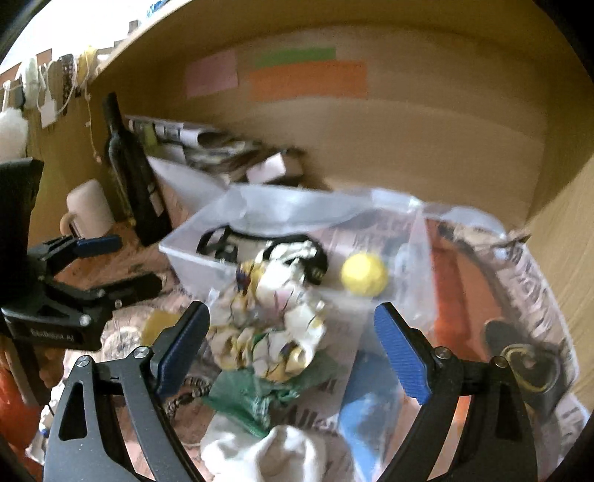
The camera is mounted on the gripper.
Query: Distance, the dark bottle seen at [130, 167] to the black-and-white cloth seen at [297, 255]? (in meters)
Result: 0.305 m
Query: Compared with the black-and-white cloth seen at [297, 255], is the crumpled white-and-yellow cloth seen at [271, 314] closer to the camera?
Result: Yes
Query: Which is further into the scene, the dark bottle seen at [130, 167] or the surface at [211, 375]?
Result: The dark bottle seen at [130, 167]
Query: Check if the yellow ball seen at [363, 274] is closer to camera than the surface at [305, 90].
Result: Yes
